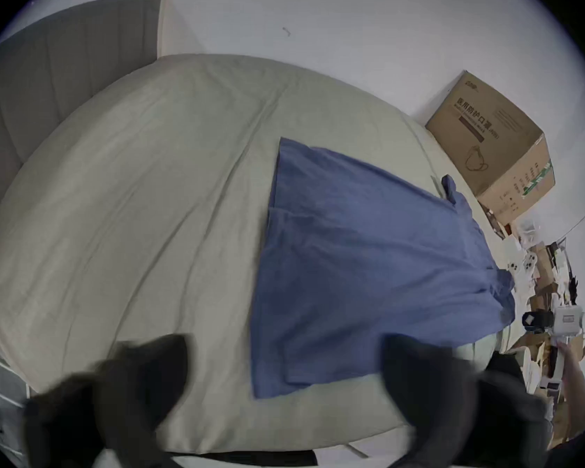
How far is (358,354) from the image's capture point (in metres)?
0.168

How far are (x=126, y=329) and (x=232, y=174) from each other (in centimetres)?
21.1

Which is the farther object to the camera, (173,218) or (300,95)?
(300,95)

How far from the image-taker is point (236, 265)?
18.2 cm

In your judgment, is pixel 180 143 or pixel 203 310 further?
pixel 180 143

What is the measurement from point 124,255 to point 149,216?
2.01 inches

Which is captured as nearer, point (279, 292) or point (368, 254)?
point (279, 292)

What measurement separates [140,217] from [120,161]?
12.4 centimetres

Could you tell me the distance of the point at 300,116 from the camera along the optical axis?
0.385 meters

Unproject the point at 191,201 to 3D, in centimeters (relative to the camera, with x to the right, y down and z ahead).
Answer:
(-11.3, -3.8, 20.3)

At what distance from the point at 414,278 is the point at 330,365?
0.570ft

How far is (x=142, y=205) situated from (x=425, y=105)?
4.493 feet

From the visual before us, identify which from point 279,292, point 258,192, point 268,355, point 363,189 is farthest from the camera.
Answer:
point 363,189

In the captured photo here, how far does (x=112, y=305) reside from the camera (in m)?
0.123

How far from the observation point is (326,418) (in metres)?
0.130

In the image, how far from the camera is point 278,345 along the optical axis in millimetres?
154

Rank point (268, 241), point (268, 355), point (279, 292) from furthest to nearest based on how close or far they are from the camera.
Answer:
point (268, 241) → point (279, 292) → point (268, 355)

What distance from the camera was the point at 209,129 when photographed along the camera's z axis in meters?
0.280

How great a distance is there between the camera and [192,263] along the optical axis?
0.555ft

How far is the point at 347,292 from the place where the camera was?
20.0 cm

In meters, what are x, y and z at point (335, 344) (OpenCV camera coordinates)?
(0.042, 0.105, 0.168)

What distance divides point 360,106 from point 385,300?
66.4 centimetres

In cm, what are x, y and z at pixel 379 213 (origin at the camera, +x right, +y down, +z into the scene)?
(13.5, -3.3, 28.8)
